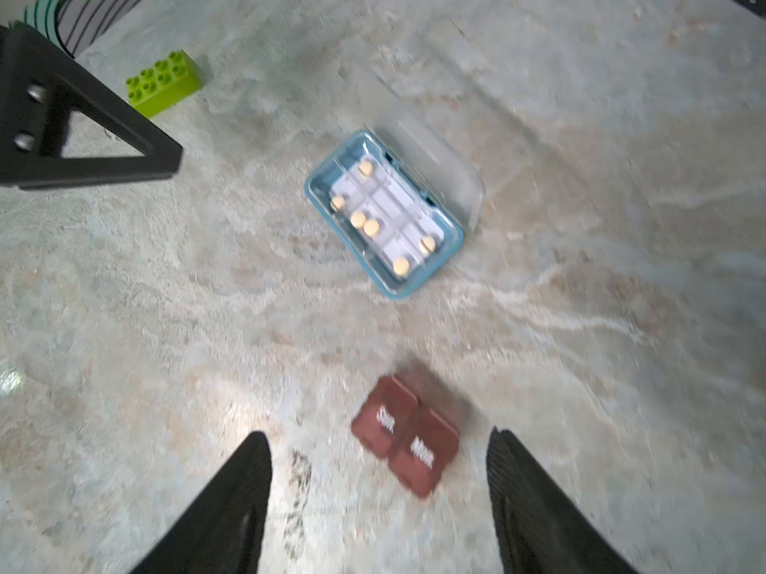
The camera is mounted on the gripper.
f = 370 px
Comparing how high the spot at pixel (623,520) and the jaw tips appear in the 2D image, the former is lower.
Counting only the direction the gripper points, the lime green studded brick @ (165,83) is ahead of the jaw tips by 30.5cm.
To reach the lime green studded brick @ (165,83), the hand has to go left.
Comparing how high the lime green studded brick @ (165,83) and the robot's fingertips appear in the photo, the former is higher.
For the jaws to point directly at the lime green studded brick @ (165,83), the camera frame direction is up.
